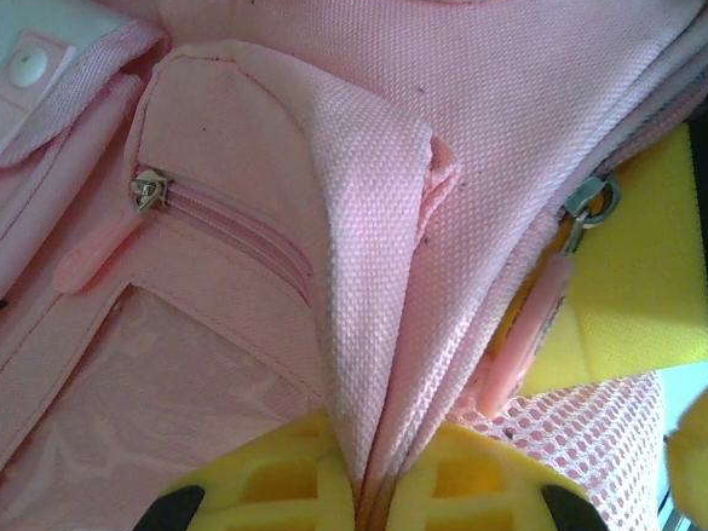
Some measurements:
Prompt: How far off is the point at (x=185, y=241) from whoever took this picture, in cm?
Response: roughly 12.7 cm

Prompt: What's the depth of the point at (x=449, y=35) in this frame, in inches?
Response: roughly 3.6 in

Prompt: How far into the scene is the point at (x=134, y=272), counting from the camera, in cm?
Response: roughly 13.3 cm

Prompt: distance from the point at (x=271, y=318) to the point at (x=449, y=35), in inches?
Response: roughly 2.9 in

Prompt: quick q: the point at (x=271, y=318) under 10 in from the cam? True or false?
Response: true

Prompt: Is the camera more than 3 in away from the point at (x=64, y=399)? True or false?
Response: true

